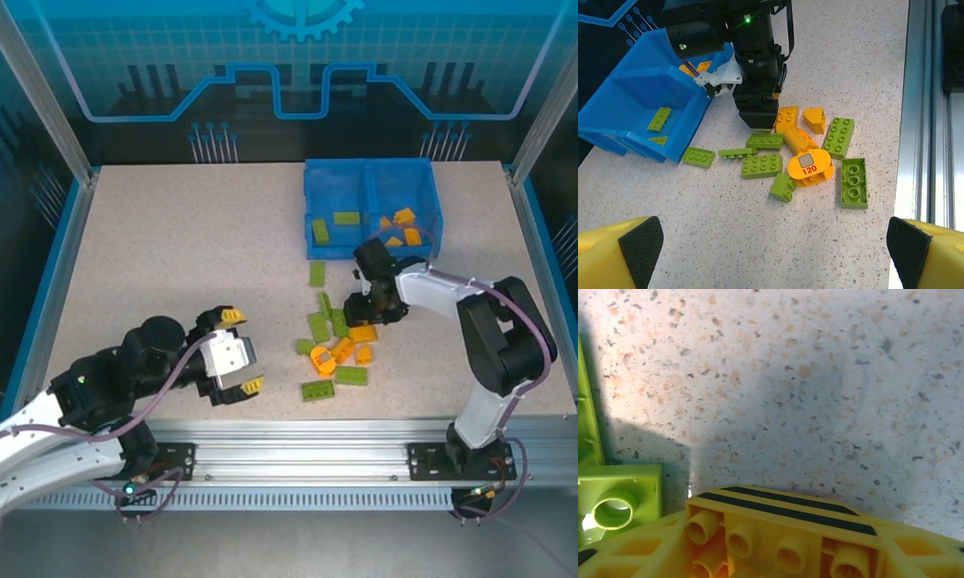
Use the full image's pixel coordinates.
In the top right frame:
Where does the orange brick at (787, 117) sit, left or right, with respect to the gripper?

Right.

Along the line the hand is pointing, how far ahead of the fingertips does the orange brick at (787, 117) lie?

About 12.2 inches along the axis.

